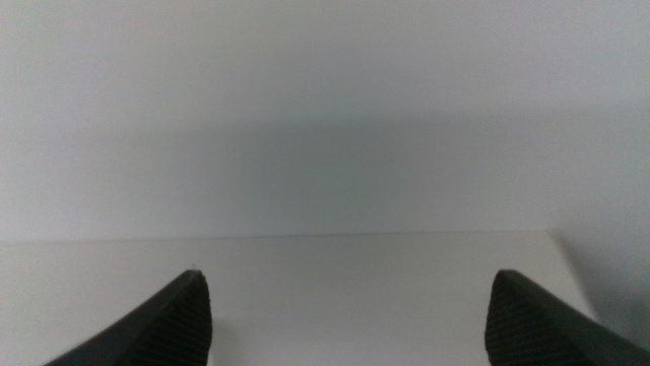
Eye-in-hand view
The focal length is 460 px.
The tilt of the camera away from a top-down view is 60°.
